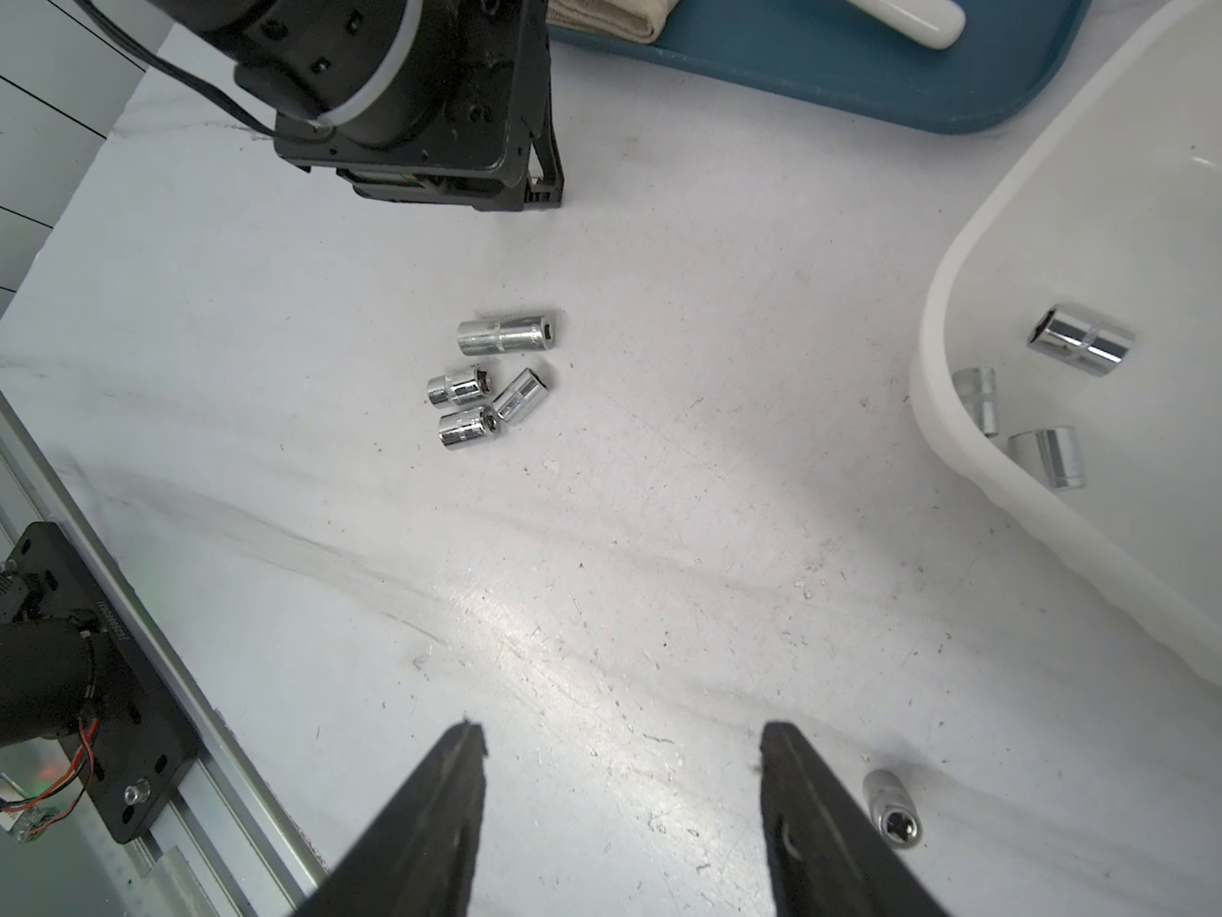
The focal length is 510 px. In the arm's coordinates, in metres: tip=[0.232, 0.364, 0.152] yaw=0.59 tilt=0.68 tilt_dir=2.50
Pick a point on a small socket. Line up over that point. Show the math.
Small socket: at (455, 390)
Where the gripper would land: (706, 639)
Error right in the image ≈ -0.125 m
Error up in the image ≈ 0.110 m
Image right, in the arm's axes = (cos(yaw), sin(yaw)) = (cos(0.59), sin(0.59)) = (0.831, 0.556)
Image up, in the arm's axes = (-sin(yaw), cos(yaw)) = (-0.556, 0.831)
Move = error right × image right + error up × image up = -0.125 × (0.831, 0.556) + 0.110 × (-0.556, 0.831) = (-0.165, 0.022) m
New position = tip + move = (0.232, 0.364) + (-0.165, 0.022) = (0.067, 0.386) m
Length of the move = √((-0.165)² + 0.022²) = 0.166 m
Lined up to begin with (within 0.02 m)? 0.166 ≥ 0.02, so no
